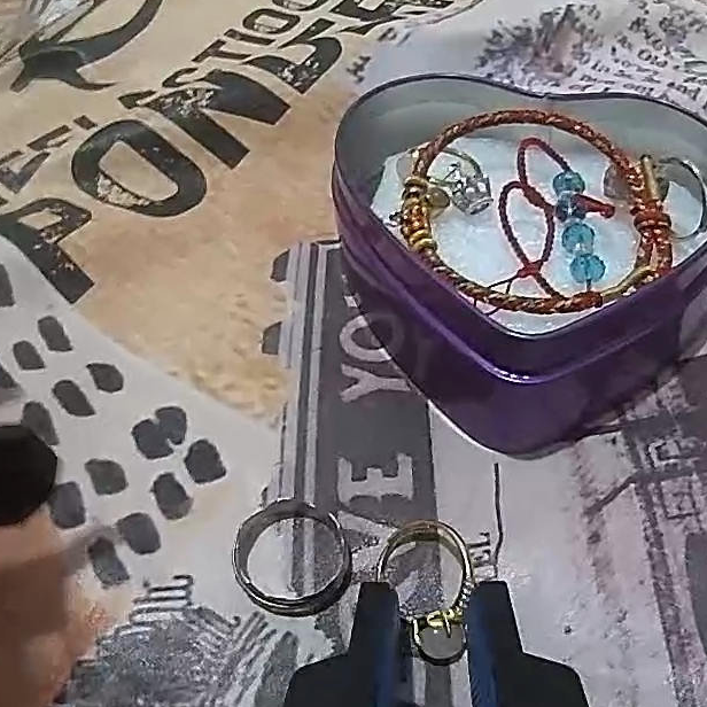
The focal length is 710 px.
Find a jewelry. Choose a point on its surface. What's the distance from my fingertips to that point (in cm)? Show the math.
Where the fingertips would meet: pixel (425, 628), depth ≈ 12.9 cm
Jewelry: pixel (280, 510), depth ≈ 13.6 cm
Ahead = object depth - fingertip depth = 13.6 - 12.9 = 0.7 cm
Right of the fingertips ≈ -2.8 cm
Down from the fingertips ≈ -2.1 cm
Total distance = sqrt(ahead^2 + right^2 + down^2) = sqrt(0.7^2 + (-2.8)^2 + (-2.1)^2) = 3.6 cm
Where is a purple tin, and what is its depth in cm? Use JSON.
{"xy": [522, 391], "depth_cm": 13.3}
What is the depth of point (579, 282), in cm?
14.6
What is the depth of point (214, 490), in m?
0.139
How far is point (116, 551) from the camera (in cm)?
12.8
